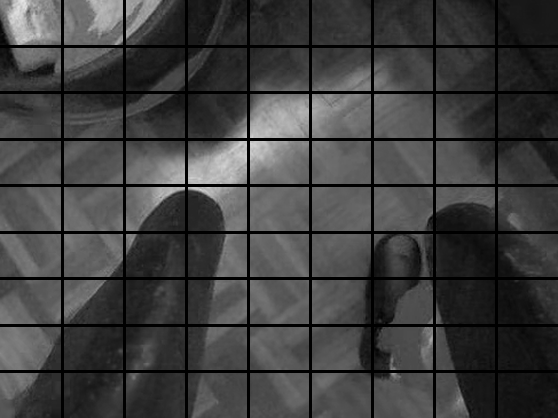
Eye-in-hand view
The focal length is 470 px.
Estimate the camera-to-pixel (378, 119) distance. The camera is 633 mm from pixel (378, 119).
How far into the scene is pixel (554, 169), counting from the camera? The depth is 616 mm.
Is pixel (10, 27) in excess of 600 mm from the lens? No.
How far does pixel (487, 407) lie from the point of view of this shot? It's about 76 mm away.
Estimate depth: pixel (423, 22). Depth: 624 mm.
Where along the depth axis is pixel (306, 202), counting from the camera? Around 646 mm.
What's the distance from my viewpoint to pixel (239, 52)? 647 mm.
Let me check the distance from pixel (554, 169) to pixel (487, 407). Estimated: 645 mm.
